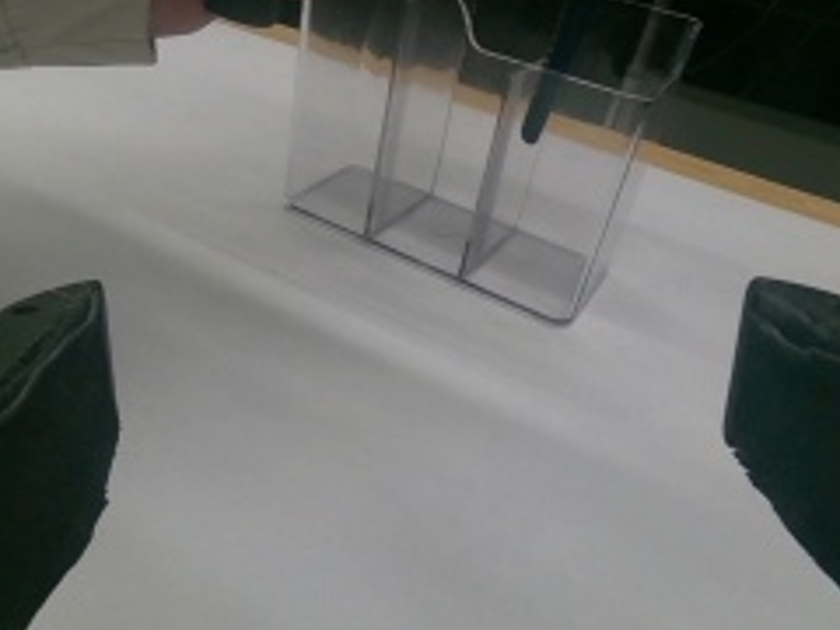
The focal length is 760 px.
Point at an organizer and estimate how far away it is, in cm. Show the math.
Pixel: (495, 201)
Edge pixels: (301, 46), (637, 176)
Span in the image = √((637 − 301)² + (176 − 46)²) = 360 px
Physical span ≈ 12.7 cm
Distance from the camera = focal length × physical span ÷ span in the image = 760 × 12.7 ÷ 360 = 26.8 cm
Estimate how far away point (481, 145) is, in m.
0.258
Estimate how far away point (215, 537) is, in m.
0.178
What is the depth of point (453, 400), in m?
0.232
